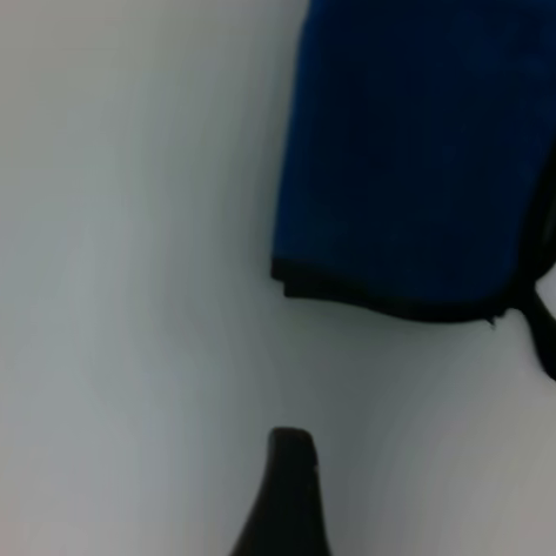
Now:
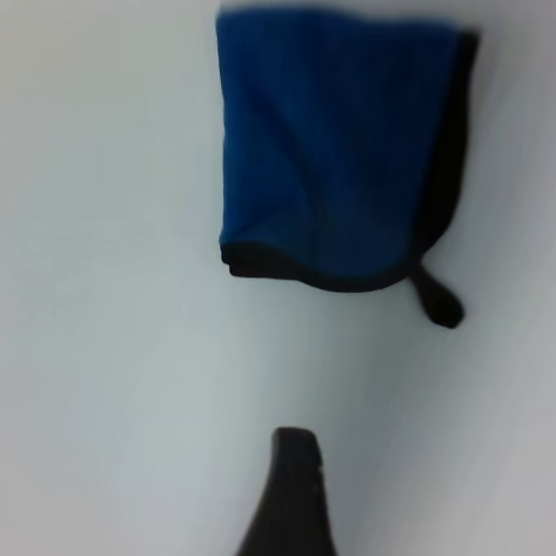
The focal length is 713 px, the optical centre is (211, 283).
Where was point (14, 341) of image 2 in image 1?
out of view
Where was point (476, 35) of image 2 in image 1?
out of view
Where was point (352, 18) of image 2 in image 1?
out of view
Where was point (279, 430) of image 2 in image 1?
on the gripper
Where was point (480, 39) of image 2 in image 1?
out of view
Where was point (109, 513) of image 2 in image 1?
out of view
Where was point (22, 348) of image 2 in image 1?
out of view
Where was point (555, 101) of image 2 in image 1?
out of view
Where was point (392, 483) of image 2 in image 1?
out of view
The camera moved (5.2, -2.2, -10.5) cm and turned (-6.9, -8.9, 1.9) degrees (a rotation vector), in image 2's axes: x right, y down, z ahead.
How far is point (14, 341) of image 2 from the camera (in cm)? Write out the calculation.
In image 1: out of view, so can't triangulate
Depth ≈ 38.3 cm
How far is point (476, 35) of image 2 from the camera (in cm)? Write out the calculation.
In image 1: out of view, so can't triangulate
Depth ≈ 31.6 cm
